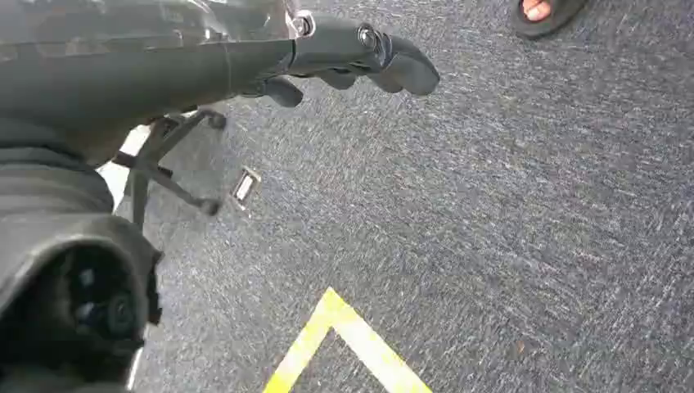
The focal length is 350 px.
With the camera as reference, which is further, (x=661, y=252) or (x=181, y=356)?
(x=181, y=356)

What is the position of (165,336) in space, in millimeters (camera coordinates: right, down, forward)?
(-583, 430, 1083)

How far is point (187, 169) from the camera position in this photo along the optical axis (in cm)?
127.5

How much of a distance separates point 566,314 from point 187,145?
1306 mm

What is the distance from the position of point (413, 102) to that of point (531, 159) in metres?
0.265

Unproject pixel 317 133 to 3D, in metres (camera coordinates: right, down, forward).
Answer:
(-0.089, -0.162, 0.870)

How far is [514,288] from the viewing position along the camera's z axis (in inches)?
19.88

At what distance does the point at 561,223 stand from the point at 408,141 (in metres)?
0.308

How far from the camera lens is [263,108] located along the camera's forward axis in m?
1.049

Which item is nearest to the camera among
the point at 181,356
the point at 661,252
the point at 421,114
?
the point at 661,252

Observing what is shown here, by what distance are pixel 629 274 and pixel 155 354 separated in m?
1.245

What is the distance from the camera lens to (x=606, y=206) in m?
0.467

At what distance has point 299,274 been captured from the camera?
783mm

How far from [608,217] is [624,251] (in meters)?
0.048

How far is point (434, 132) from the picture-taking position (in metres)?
0.660

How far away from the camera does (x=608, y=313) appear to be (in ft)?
1.421

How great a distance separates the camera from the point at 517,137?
56.4 cm

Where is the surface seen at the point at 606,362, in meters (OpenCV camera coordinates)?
(0.309, 0.199, 0.421)

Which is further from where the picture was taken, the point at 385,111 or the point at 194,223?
the point at 194,223

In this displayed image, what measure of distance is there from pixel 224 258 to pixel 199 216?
9.24 inches

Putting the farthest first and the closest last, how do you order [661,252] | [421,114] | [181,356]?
[181,356]
[421,114]
[661,252]

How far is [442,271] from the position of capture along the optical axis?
57.7 centimetres

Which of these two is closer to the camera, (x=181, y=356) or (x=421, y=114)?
(x=421, y=114)
